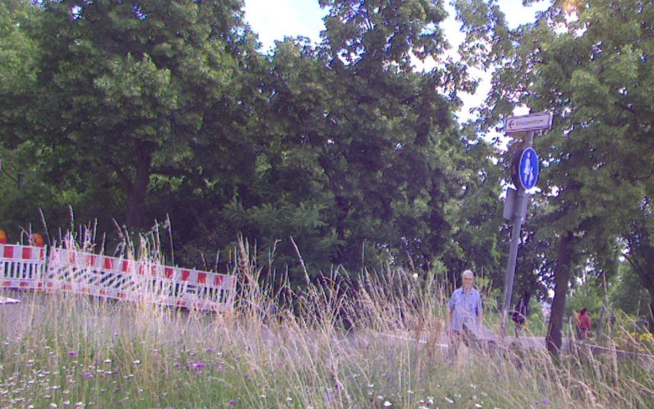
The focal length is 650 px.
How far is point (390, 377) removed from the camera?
5.37 meters

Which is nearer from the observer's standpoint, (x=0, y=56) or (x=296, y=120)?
(x=296, y=120)

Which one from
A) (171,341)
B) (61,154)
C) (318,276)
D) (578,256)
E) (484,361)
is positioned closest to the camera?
(171,341)

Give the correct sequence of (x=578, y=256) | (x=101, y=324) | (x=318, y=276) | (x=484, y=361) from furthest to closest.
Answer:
1. (x=318, y=276)
2. (x=578, y=256)
3. (x=484, y=361)
4. (x=101, y=324)

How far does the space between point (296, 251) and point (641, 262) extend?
56.8 feet

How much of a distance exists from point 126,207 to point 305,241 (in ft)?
26.9

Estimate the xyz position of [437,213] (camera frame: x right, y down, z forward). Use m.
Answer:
(3.47, 0.26, 20.22)

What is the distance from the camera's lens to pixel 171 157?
53.6ft

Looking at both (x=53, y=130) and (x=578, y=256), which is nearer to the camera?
(x=578, y=256)

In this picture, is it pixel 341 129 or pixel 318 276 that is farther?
pixel 341 129

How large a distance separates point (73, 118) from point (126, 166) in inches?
222

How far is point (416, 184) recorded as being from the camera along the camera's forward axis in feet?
60.8

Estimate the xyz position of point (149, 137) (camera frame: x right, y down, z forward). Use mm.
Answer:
(-4038, -1444, 16256)

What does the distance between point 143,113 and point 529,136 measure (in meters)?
11.2

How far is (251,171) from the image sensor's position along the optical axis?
59.9ft

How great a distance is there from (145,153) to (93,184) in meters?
2.02

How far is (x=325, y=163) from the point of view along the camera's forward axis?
63.4ft

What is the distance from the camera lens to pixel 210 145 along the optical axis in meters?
18.0

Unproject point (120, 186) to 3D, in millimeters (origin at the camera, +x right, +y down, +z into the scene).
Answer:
(-7076, -527, 24321)

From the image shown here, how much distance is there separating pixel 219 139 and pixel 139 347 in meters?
13.1

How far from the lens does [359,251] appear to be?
60.8 ft

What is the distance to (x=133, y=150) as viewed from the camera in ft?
69.6

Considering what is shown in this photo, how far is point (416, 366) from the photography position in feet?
16.3
